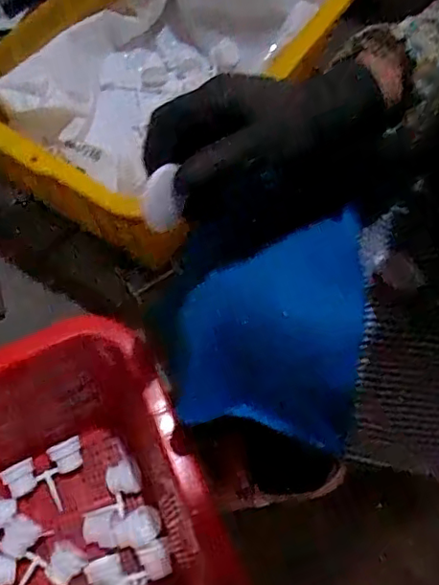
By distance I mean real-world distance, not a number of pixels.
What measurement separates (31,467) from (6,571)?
0.409ft

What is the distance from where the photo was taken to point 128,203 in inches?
26.67

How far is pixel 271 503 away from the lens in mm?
778

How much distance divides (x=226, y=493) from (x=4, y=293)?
1.624 feet

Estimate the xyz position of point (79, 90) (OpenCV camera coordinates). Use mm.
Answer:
(-259, -373, 1024)

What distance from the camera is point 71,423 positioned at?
78.2cm

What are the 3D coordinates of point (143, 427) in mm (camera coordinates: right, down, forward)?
(-107, 188, 814)

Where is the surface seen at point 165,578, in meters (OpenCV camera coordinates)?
(-0.069, 0.361, 0.750)

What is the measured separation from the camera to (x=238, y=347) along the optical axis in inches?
18.90

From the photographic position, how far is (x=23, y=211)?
94.5cm

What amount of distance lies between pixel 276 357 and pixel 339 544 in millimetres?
384

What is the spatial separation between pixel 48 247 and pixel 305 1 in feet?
1.943

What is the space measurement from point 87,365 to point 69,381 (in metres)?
0.038

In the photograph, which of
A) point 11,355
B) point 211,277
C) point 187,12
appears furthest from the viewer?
point 187,12

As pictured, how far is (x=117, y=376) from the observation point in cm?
72.6

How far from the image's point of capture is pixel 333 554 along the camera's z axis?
0.741m

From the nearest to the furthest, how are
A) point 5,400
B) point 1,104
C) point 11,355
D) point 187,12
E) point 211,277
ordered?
point 211,277
point 11,355
point 5,400
point 1,104
point 187,12

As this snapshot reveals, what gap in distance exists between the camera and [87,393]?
2.392 feet

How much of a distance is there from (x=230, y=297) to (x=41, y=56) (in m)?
0.707

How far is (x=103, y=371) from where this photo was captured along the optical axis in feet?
2.281

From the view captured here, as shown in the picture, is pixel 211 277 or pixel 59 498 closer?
pixel 211 277

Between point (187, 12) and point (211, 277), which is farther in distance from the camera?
point (187, 12)

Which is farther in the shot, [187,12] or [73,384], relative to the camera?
[187,12]
